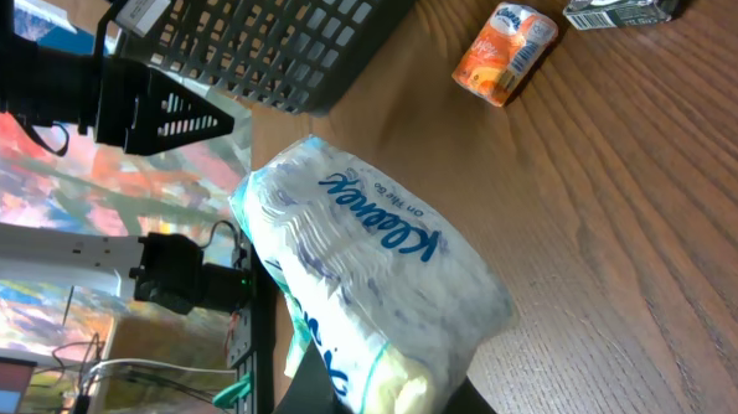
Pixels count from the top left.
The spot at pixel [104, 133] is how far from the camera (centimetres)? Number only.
29.9
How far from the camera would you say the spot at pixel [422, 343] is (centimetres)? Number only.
6.8
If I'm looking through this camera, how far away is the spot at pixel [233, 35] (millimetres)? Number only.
474
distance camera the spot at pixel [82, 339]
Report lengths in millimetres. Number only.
1573
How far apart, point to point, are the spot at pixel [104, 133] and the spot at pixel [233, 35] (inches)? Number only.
9.2
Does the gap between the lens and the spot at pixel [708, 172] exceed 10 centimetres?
Yes.
